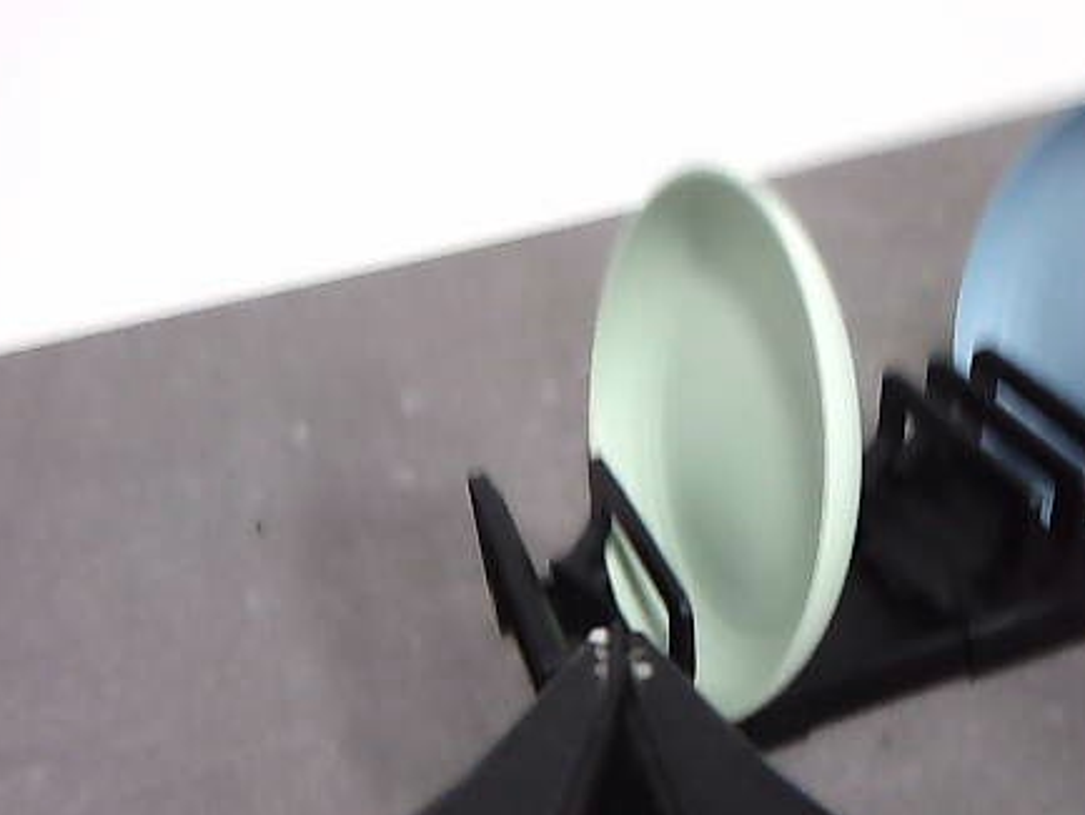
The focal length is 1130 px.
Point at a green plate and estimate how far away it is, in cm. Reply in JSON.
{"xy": [727, 425], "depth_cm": 44.0}
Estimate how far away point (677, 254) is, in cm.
45.5
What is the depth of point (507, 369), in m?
0.678
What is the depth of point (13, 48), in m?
0.671
